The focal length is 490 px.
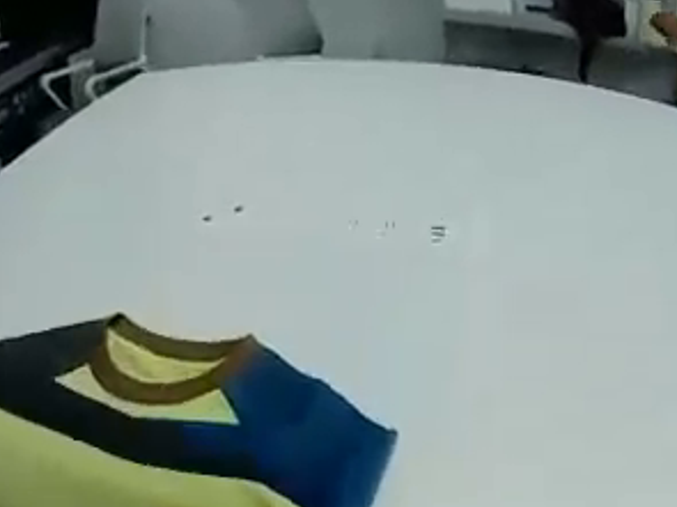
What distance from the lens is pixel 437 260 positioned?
1.347ft

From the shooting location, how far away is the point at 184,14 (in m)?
2.210

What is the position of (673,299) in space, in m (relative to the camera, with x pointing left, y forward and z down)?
(-0.304, 0.361, 0.029)

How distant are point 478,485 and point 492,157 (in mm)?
420

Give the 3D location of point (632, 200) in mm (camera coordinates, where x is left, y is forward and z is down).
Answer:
(-344, 491, -72)

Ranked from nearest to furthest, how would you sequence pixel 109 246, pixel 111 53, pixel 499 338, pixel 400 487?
pixel 400 487, pixel 499 338, pixel 109 246, pixel 111 53

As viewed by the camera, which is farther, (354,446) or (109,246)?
(109,246)

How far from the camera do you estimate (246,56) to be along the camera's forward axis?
239.4 centimetres

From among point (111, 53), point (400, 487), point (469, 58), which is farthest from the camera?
point (469, 58)

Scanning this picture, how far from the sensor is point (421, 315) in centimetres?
35.9

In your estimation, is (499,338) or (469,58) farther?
(469,58)

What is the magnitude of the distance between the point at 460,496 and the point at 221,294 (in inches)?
9.57

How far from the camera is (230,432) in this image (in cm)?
27.5

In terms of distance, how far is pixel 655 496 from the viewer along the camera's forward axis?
0.739ft

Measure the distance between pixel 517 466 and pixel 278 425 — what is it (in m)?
0.148

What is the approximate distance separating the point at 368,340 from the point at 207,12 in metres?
2.406

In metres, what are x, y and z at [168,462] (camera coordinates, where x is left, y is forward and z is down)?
(0.101, 0.258, 0.125)

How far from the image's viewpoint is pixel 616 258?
408mm

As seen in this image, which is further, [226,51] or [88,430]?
[226,51]

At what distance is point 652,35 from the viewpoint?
1.469 meters

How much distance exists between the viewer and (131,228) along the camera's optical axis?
0.479m

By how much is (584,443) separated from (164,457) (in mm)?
265

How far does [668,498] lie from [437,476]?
15.8 centimetres
